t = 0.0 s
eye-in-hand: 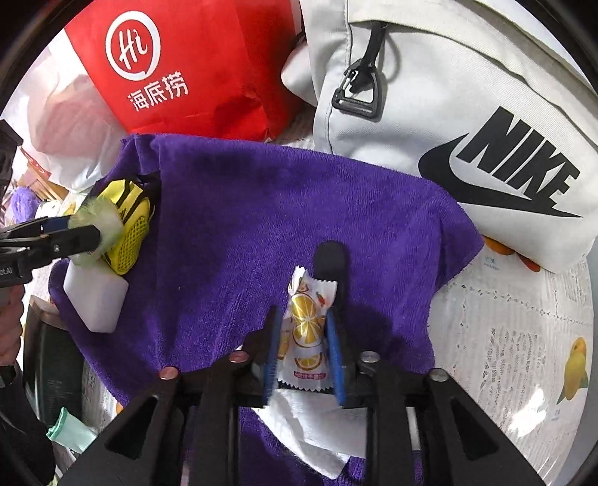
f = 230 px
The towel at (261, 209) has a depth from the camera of 0.17 meters.
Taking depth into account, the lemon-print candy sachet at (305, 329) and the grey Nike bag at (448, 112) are 0.14 meters apart.
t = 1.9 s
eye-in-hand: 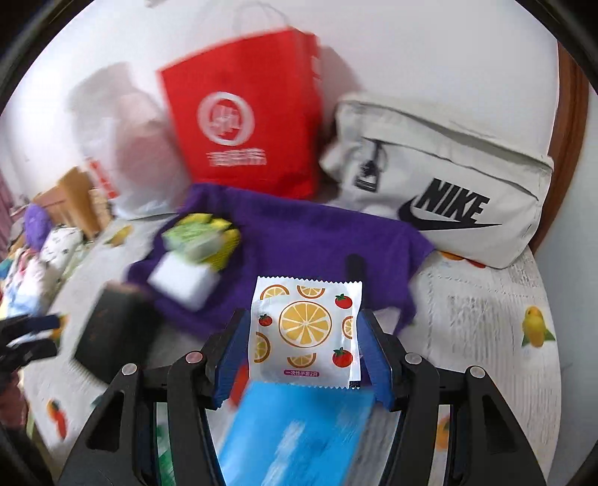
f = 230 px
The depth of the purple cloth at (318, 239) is 0.31 meters.
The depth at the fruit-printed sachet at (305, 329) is 0.12 meters.
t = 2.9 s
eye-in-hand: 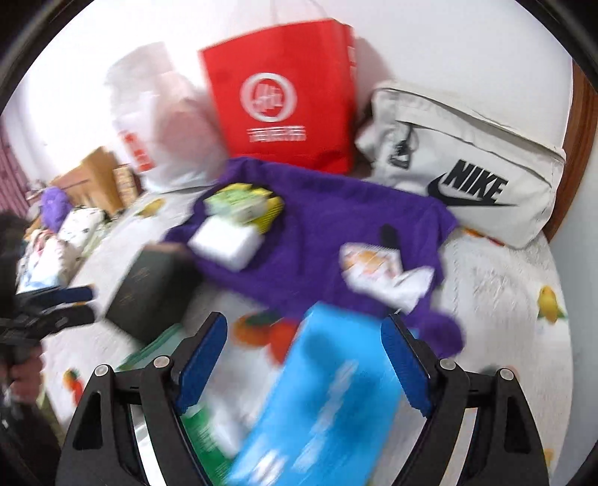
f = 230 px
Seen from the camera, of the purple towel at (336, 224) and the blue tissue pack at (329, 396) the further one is the purple towel.
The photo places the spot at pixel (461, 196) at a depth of 0.25 meters.
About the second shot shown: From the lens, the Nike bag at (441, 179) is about 0.22 meters away.
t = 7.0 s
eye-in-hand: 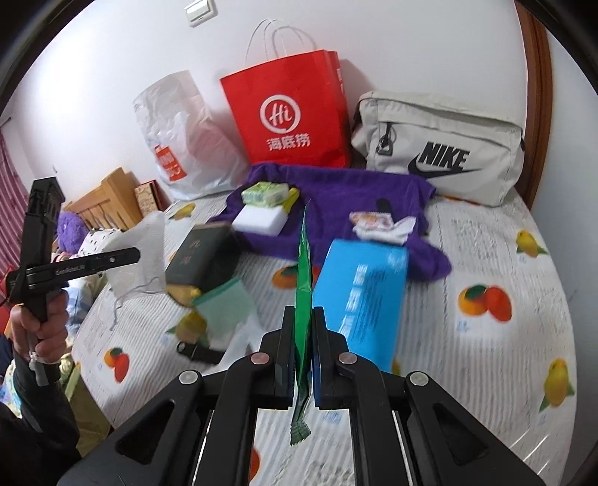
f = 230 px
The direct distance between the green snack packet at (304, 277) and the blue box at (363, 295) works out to 0.11 meters.
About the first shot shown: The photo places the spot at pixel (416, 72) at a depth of 0.08 meters.
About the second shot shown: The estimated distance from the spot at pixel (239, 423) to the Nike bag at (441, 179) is 0.30 meters.
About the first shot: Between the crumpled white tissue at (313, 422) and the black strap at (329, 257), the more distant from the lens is the black strap.
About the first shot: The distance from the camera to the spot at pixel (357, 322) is 0.12 meters.
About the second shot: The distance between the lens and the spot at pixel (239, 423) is 0.12 meters.
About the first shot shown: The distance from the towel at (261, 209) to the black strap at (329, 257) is 0.07 meters.
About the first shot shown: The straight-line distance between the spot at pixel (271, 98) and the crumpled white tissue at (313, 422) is 0.24 meters.
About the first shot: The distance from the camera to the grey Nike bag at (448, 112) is 0.09 meters.
